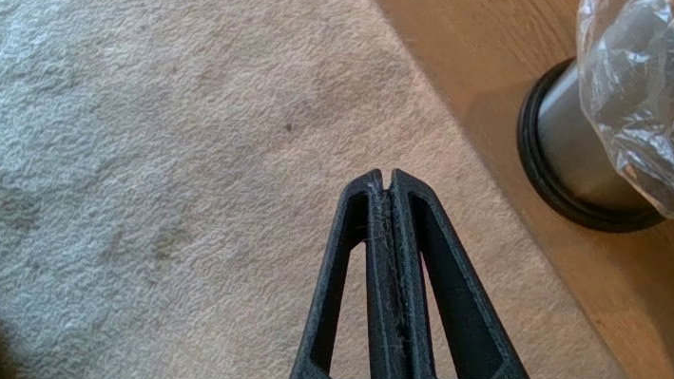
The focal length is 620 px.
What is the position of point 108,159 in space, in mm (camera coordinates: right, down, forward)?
(-276, -35, 756)

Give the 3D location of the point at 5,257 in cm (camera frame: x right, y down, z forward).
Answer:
(-38.5, 8.0, 71.5)

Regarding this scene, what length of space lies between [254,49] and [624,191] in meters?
0.479

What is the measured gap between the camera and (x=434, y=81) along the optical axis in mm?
818

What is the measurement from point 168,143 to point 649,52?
528 mm

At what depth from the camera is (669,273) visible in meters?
0.750

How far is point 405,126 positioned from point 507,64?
0.169 metres

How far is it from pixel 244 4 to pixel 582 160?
0.467 meters

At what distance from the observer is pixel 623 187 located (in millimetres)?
698

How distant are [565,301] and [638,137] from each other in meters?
0.284

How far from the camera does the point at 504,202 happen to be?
2.507ft

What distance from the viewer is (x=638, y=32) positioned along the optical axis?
502mm

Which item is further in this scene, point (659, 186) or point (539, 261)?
point (539, 261)

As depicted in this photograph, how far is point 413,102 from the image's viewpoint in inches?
31.53

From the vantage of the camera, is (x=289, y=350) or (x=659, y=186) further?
(x=289, y=350)

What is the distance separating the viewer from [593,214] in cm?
74.5

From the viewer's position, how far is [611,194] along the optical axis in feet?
2.357

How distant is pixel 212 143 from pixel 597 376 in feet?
1.744

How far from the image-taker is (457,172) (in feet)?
2.540

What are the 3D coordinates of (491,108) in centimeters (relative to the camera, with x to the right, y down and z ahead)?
(19.8, -10.2, 81.0)
